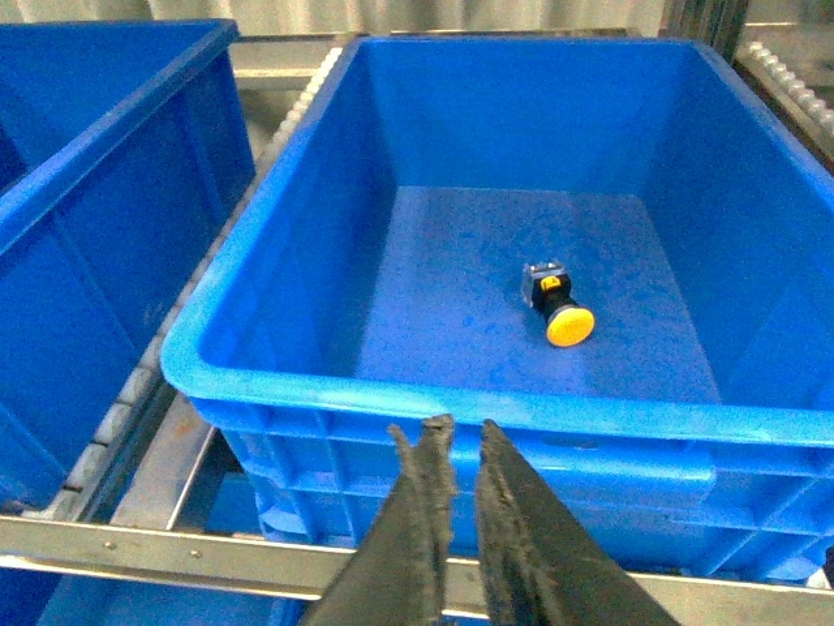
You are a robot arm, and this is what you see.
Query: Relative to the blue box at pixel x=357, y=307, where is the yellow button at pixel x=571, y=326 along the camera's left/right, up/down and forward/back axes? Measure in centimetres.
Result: right: 18.3, down: 1.8 and back: 5.6
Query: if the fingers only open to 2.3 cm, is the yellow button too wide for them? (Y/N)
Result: Y
